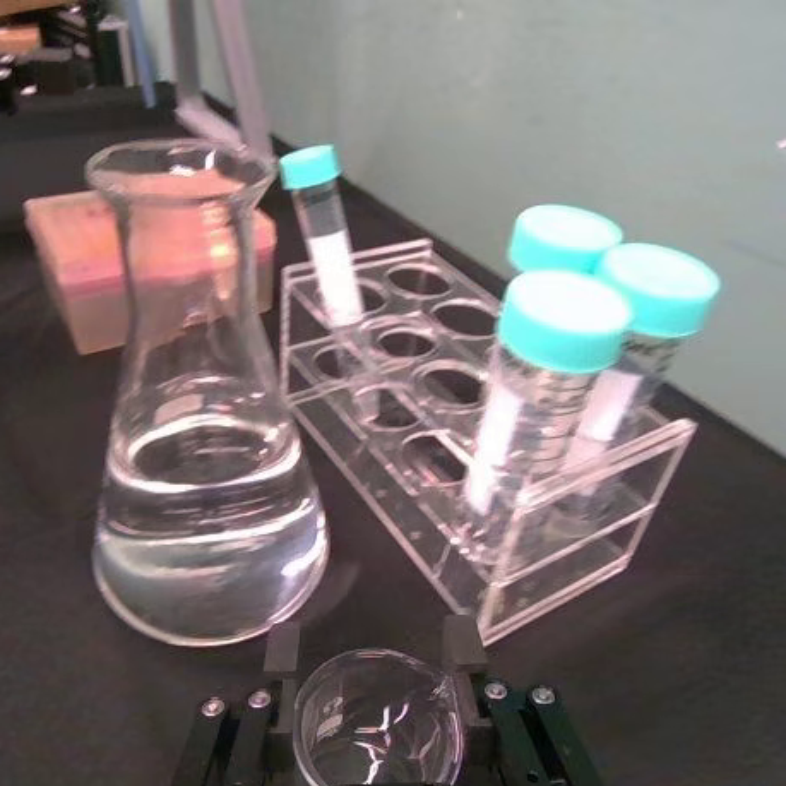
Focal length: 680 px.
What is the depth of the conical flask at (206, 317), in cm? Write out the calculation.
True size ≈ 15.7 cm
Opposite edges: (204, 140), (212, 645)
Apparent size = √((212 − 204)² + (645 − 140)²) = 505 px
Depth = focal length × true size ÷ apparent size = 680 × 15.7 ÷ 505 = 21.1 cm
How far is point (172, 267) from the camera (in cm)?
16.0
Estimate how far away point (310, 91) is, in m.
1.02
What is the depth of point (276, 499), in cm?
21.3
